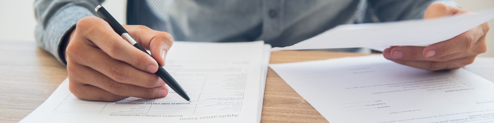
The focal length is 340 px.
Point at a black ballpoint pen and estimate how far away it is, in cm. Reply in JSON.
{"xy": [138, 46], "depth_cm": 34.0}
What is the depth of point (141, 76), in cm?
33.4
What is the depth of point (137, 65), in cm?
32.7
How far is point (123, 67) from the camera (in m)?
0.332
